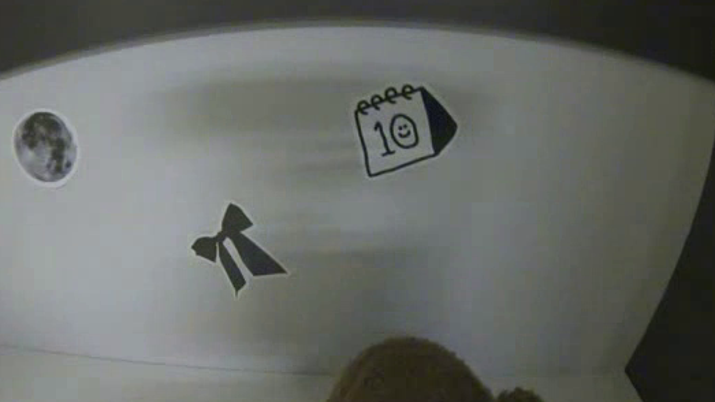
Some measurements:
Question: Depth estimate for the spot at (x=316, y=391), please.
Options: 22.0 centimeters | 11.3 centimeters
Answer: 22.0 centimeters

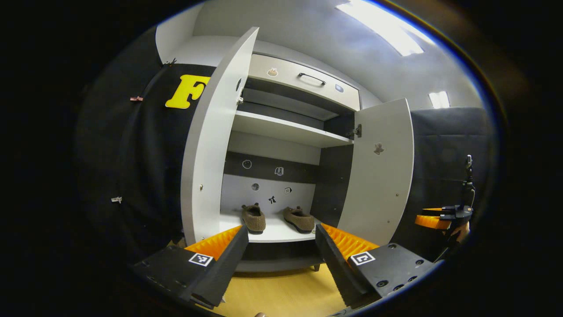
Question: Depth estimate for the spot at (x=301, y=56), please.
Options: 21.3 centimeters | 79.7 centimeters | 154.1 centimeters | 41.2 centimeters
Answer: 154.1 centimeters

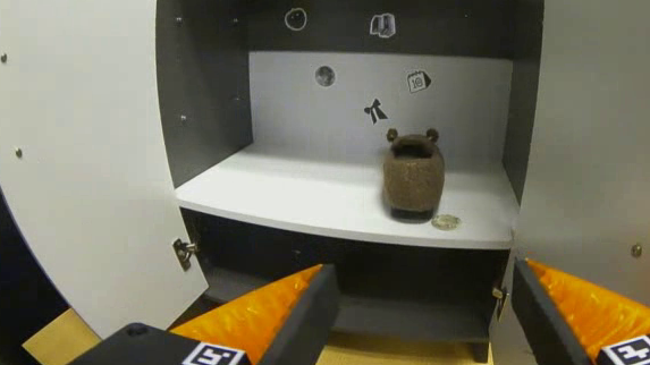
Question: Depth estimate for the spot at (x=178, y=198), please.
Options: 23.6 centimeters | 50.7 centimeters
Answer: 50.7 centimeters

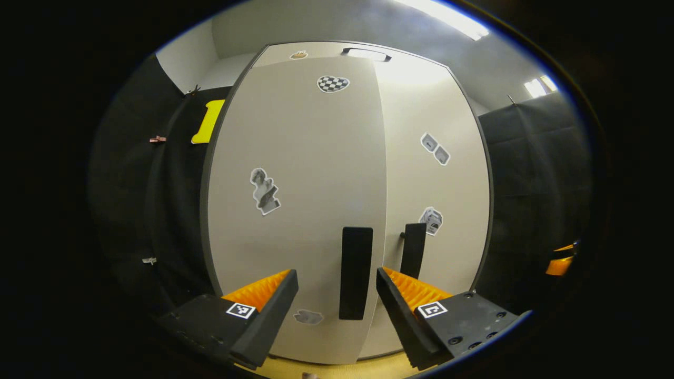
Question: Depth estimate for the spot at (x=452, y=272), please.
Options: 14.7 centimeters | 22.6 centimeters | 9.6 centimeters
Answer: 22.6 centimeters

